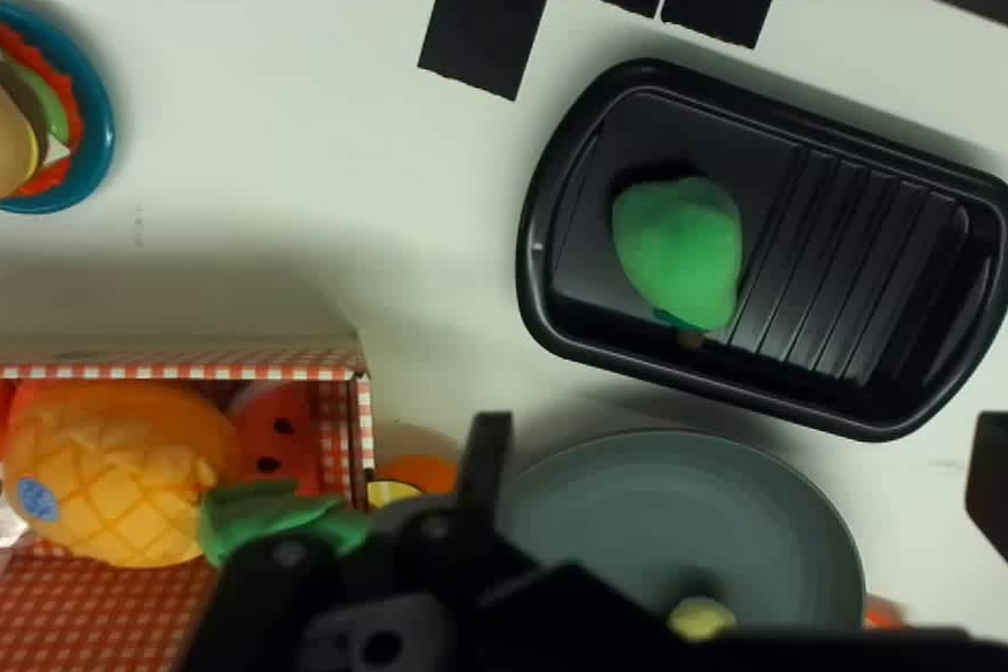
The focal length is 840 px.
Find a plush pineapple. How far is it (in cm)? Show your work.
Position in the image: (120, 451)
Edges: (7, 448), (211, 488)
Span in pixels = sqrt((211 - 7)^2 + (488 - 448)^2) = 208 px
Real span ≈ 8.2 cm
Distance from the camera = focal length * real span / span in pixels = 840 * 8.2 / 208 = 33.1 cm
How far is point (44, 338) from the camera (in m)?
0.45
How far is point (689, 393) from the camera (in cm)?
48.3
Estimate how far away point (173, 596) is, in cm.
46.1
